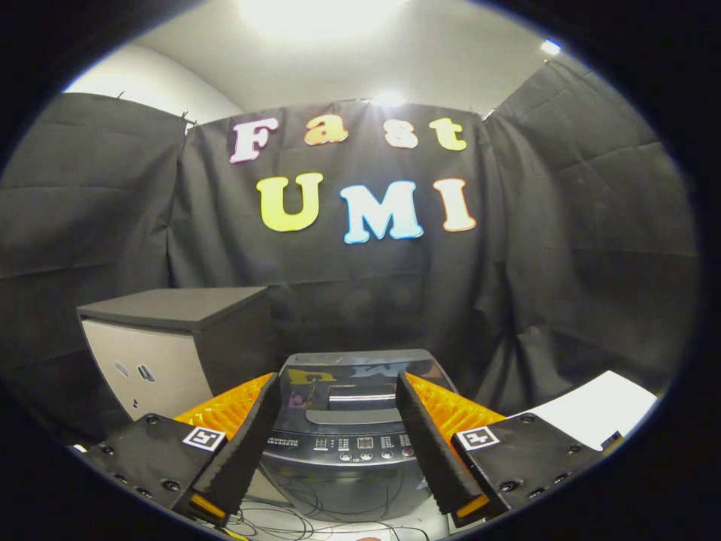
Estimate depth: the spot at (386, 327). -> about 43 in
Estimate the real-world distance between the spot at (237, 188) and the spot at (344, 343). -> about 40 in
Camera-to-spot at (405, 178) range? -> about 44 in
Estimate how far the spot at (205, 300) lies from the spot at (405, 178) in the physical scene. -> about 42 in
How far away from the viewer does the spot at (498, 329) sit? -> about 42 in
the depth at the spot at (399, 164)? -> about 44 in
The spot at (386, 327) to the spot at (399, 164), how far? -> about 36 in
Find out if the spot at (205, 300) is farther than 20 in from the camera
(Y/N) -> N
